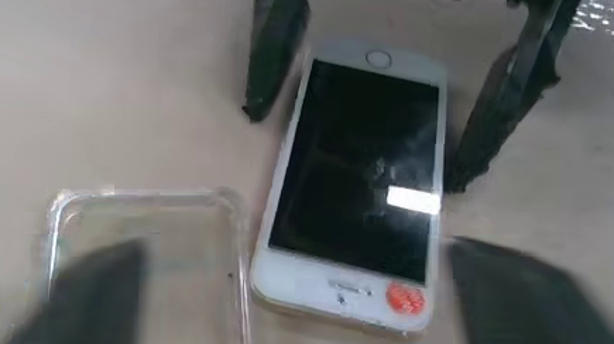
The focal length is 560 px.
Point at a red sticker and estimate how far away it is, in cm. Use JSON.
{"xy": [408, 301], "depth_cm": 16.2}
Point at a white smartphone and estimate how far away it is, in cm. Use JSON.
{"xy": [349, 237], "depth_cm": 17.1}
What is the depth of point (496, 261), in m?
0.088
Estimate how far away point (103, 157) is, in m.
0.191
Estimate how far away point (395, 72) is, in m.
0.208
